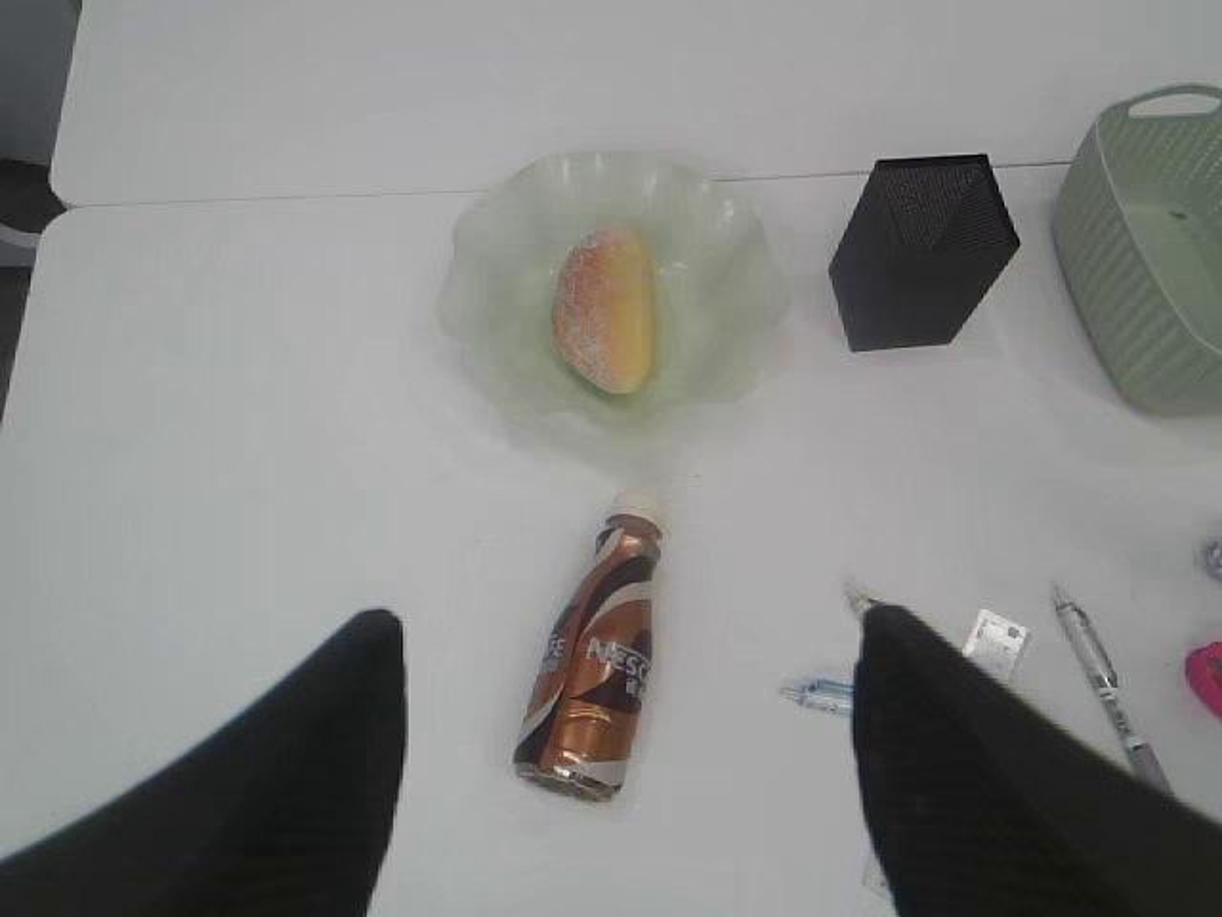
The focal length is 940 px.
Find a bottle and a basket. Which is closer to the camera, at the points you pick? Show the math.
Bottle: pixel (579, 726), depth ≈ 46.1 cm
Basket: pixel (1169, 304), depth ≈ 55.4 cm
Comparison: 46.1 < 55.4
Closer to the camera: bottle
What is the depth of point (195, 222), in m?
0.662
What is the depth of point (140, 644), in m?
0.528
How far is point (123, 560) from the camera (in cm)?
54.9
